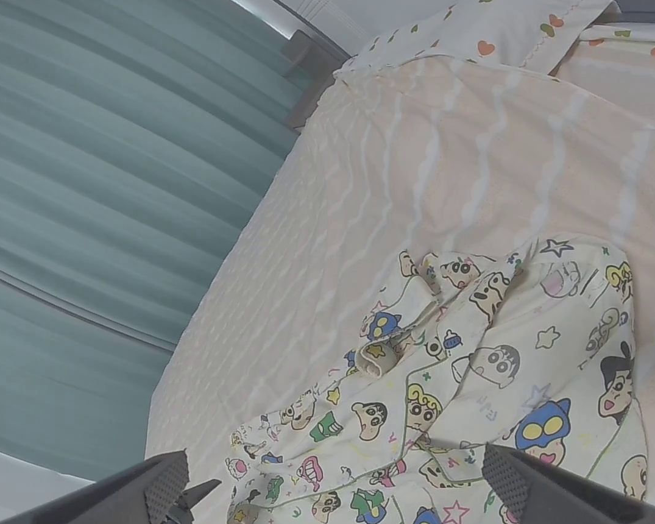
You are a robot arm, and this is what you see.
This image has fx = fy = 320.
Is it the point at (91, 50) or the point at (598, 376) that's farther from the camera? Answer: The point at (91, 50)
Give me the direct distance from the point at (563, 89) to the point at (598, 376). [cm] Spell it out. Answer: Twenty-seven centimetres
How much distance separates the camera from the point at (47, 350), in cm? Spell it out. Answer: One hundred thirty-nine centimetres
Figure out whether the point at (584, 332) or the point at (563, 89) is nearer the camera. Answer: The point at (584, 332)
how far the point at (532, 272) from the point at (91, 50)
[cm] Spell it out. Answer: One hundred seventy-seven centimetres
does the point at (532, 272) sit further than 10 centimetres away from the lens
Return a boolean. Answer: True
How distant is the point at (442, 251) from the point at (584, 332), in cm? Spell it out. Answer: Eighteen centimetres
